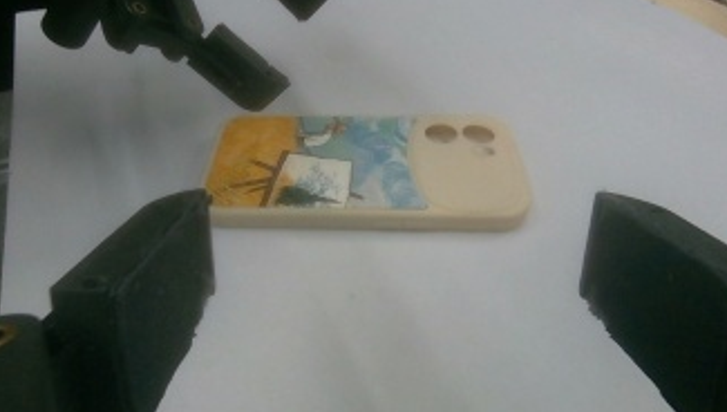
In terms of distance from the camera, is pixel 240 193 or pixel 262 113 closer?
pixel 240 193

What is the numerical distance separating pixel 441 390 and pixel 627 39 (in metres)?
0.32

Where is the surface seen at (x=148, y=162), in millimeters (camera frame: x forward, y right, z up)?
(271, -122, 25)

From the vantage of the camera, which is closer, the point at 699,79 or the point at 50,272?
the point at 50,272

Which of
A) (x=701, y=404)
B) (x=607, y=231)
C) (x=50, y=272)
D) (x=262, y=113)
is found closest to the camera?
(x=701, y=404)

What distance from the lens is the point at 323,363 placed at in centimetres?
19.5

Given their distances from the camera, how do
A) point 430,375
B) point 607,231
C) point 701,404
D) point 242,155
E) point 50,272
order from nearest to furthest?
point 701,404 < point 607,231 < point 430,375 < point 50,272 < point 242,155

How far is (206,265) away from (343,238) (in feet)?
0.48

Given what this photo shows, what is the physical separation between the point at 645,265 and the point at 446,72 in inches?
10.75

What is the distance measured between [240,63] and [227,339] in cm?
11.5

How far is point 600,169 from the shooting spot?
0.27 metres

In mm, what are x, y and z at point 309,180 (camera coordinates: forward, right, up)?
(248, -28, 13)

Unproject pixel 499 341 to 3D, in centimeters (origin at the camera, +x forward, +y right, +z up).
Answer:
(20.3, 5.6, -5.5)

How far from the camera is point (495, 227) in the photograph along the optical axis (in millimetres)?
241

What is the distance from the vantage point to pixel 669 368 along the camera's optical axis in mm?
80

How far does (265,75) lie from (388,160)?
83mm

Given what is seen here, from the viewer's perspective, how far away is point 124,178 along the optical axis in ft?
0.86

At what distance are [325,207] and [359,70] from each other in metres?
0.14

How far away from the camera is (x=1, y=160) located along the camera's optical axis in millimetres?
1191

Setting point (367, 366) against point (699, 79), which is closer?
point (367, 366)

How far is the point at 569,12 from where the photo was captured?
40.0cm

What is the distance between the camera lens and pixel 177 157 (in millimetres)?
274

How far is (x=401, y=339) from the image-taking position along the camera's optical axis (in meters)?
0.20
